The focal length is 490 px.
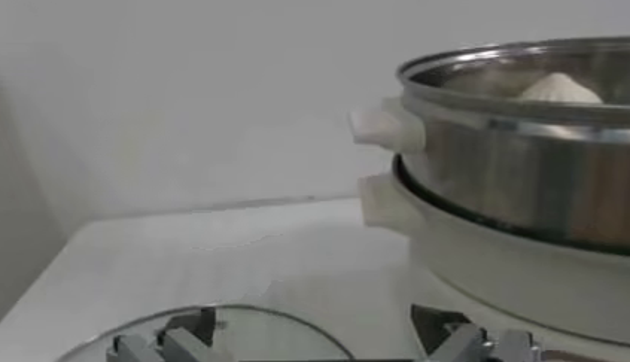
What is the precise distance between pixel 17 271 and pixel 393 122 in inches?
26.48

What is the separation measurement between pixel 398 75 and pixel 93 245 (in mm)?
464

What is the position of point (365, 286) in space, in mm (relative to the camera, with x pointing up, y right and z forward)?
(-107, 51, 496)

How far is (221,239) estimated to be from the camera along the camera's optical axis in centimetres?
61.6

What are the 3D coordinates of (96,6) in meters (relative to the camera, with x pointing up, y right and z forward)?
(0.221, -0.279, 0.613)

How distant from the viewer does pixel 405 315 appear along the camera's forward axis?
45.0cm

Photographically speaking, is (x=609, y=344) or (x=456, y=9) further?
(x=456, y=9)

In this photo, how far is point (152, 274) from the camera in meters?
0.539

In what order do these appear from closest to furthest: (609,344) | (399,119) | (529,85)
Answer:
1. (609,344)
2. (399,119)
3. (529,85)

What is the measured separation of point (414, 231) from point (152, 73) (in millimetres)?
453

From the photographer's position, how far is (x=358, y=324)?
442 millimetres

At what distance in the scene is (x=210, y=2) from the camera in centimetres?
62.1

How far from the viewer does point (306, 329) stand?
16.93 inches

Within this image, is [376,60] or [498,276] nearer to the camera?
[498,276]

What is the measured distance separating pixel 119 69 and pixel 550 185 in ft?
1.845

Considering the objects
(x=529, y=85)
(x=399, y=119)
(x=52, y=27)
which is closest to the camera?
(x=399, y=119)

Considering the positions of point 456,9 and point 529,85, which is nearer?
point 529,85

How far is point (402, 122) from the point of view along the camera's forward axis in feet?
1.050

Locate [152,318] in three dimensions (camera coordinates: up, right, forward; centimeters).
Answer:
(-13.1, -15.6, 45.6)

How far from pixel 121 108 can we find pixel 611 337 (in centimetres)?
60.4

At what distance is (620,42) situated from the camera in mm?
447

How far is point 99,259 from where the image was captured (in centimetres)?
58.1

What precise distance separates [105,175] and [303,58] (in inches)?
12.76
